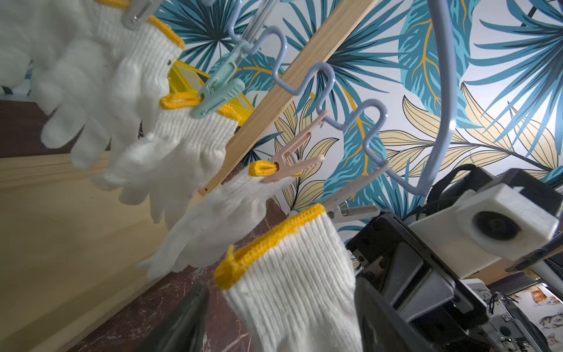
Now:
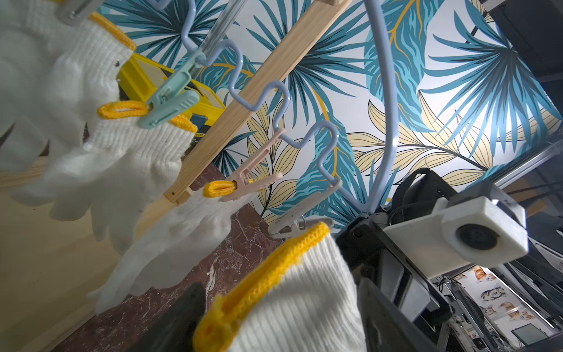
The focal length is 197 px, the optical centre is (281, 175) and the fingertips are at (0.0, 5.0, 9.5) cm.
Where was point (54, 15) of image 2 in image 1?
[120, 21]
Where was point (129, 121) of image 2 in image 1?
[184, 111]
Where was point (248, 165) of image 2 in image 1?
[289, 148]
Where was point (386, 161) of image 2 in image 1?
[438, 153]
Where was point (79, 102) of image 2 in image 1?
[137, 101]
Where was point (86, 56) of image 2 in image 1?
[144, 57]
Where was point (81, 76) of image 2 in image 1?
[139, 76]
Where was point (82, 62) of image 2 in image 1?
[140, 63]
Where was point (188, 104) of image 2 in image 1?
[234, 92]
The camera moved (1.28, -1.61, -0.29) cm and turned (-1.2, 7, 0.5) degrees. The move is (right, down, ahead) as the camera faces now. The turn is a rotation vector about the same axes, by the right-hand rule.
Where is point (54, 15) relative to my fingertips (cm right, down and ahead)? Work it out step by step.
Match in image 1: (120, 21)
Lens distortion: small, but non-square pixels can throw off triangulation
Depth by eye ≈ 14.9 cm
Right of the camera ≈ -17.2 cm
Down from the camera ≈ -11.4 cm
From the fingertips = (right, down, depth) − fingertips = (-17.2, -11.4, 14.9) − (0.0, 5.0, 9.5) = (-17.2, -16.4, 5.4) cm
Between the fingers? no
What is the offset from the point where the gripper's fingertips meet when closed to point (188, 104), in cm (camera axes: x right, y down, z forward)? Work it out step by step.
Match in image 1: (234, 92)
Lens distortion: small
Corrected for the turn = (234, 92) rotated by (1.2, -7, -0.5) degrees = (206, 84)
Disparity in y = 84 − 104 = -20 px
Pixels from centre = 84 − 175 = -91 px
Depth = (focal length × move down − pixels from centre × move ahead) / disparity = (197 × (-1.61) − (-91) × (-0.29)) / (-20) = (-317.17 − 26.39) / (-20) = -343.56 / (-20) = 17.2 cm
Right of the camera ≈ -8.1 cm
Down from the camera ≈ -5.8 cm
From the fingertips = (right, down, depth) − fingertips = (-8.1, -5.8, 17.2) − (0.0, 5.0, 9.5) = (-8.1, -10.8, 7.7) cm
Between the fingers? no
